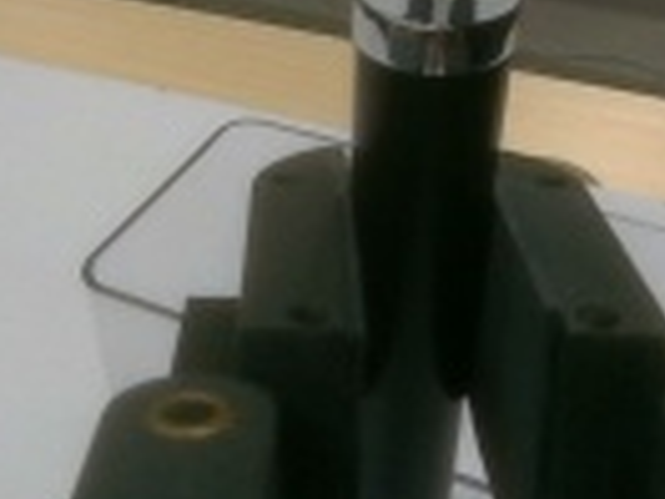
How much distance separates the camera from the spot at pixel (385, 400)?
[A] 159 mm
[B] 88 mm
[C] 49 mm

B

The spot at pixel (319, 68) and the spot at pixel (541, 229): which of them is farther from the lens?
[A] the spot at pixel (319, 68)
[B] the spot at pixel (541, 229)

A

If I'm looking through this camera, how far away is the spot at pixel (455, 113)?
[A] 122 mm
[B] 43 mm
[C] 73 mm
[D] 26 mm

C

